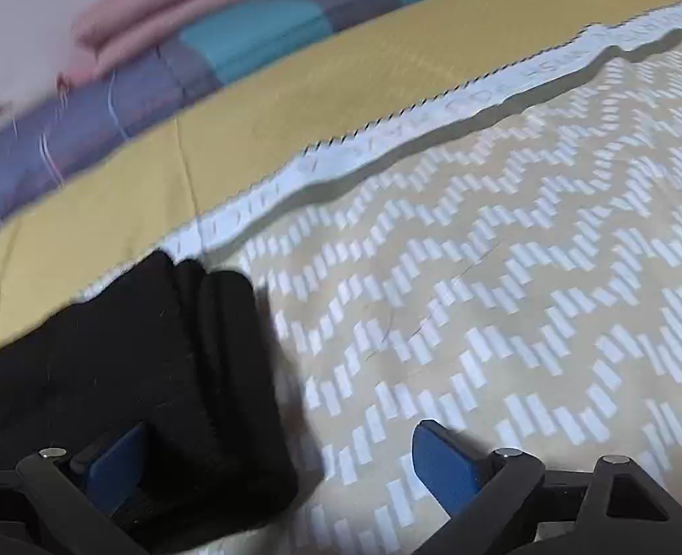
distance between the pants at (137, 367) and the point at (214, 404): 0.041 meters
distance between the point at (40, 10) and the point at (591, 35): 1.550 meters
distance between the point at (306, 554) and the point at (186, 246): 0.230 meters
